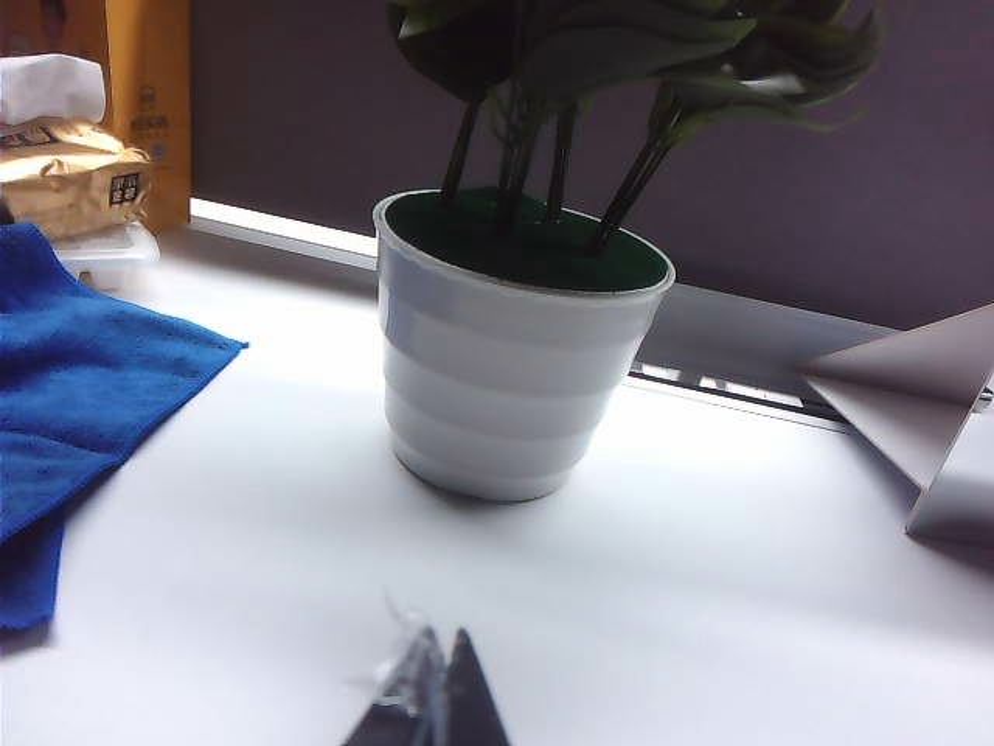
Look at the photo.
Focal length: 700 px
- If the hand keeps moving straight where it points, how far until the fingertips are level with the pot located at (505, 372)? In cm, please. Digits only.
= 22.9
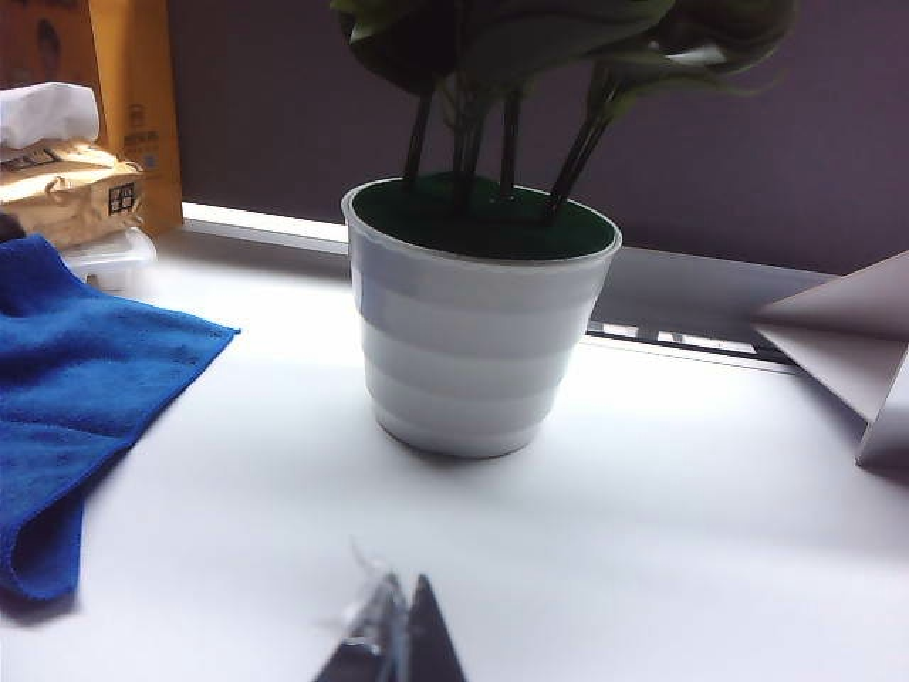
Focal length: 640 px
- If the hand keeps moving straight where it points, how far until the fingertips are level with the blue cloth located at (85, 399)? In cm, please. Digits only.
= 25.5
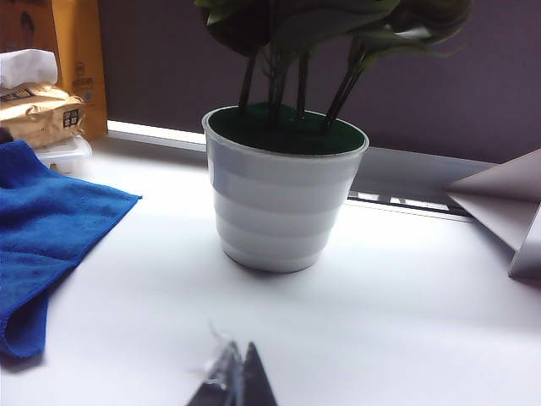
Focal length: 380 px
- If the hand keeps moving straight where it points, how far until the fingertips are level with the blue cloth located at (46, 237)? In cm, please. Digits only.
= 25.7
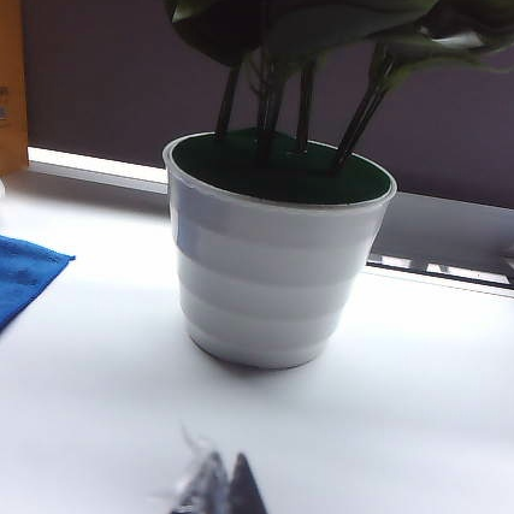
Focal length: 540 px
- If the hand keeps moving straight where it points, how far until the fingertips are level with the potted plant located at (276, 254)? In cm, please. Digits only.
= 22.6
